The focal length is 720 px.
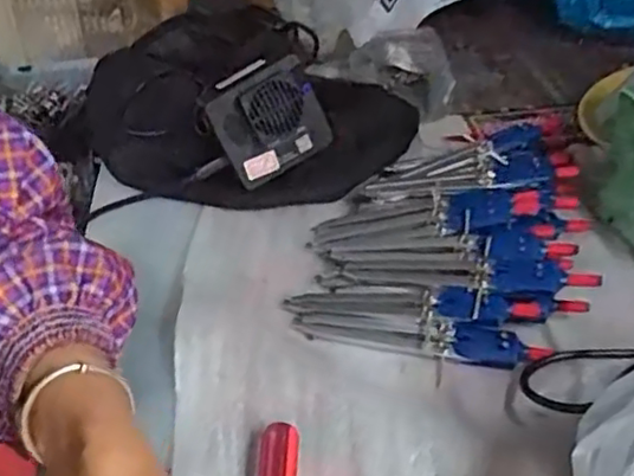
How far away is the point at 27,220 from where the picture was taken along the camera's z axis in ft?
1.163

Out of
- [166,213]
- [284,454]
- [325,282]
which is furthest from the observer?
[166,213]

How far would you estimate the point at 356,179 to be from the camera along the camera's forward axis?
57.8cm

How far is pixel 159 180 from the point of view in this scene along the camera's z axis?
55.6cm

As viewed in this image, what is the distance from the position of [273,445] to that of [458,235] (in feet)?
0.620

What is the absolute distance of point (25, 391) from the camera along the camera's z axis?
30.5 centimetres

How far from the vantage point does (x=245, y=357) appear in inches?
16.75

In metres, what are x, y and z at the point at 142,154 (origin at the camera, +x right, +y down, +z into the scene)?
(-0.137, -0.064, 0.555)

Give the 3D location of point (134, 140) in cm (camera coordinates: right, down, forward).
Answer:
(-14.3, -7.5, 55.4)

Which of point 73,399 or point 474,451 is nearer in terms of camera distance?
point 73,399

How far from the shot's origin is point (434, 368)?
0.437 meters

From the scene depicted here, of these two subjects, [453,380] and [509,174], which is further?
[509,174]

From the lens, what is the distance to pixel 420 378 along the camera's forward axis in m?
0.433

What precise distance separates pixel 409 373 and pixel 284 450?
0.102m

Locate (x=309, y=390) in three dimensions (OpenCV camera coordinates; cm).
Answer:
(-0.5, 8.6, 40.5)

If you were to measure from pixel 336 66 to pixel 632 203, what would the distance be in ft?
1.039

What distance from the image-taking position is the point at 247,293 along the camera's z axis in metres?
0.479

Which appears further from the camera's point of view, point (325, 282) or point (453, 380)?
point (325, 282)

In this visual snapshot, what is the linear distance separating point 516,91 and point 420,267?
297mm

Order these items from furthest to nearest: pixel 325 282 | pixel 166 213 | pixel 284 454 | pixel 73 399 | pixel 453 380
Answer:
pixel 166 213
pixel 325 282
pixel 453 380
pixel 284 454
pixel 73 399

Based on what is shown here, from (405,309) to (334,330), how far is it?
46 millimetres

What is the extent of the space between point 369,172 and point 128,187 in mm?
192

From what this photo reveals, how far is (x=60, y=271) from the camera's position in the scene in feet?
1.087
